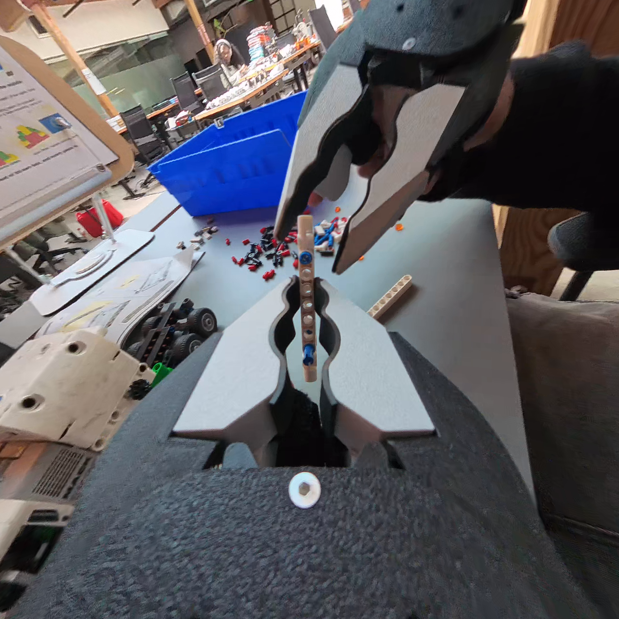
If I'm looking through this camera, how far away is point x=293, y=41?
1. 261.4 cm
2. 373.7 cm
2
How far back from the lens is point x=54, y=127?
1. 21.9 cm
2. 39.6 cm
2
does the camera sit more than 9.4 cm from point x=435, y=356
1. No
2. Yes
2
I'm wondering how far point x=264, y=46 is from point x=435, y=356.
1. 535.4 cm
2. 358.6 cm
1
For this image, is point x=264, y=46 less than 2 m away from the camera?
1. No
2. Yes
1
